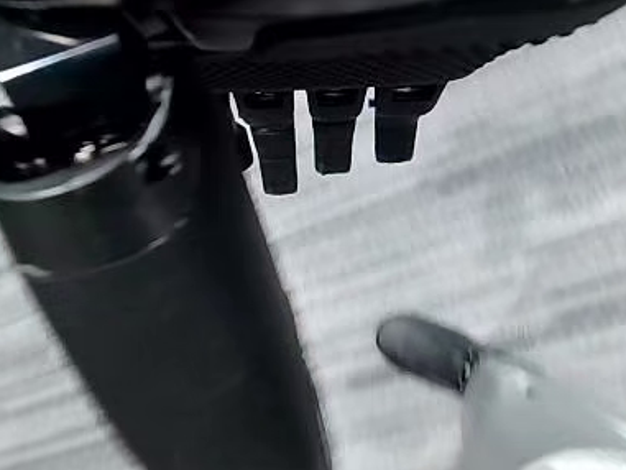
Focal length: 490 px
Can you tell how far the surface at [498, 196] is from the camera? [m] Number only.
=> 0.615
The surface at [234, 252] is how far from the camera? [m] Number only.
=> 0.072
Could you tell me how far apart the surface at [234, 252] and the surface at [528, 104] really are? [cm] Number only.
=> 63.1
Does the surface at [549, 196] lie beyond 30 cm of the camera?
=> Yes.
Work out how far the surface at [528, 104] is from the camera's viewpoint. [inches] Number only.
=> 24.3
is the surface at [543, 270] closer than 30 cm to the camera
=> No.
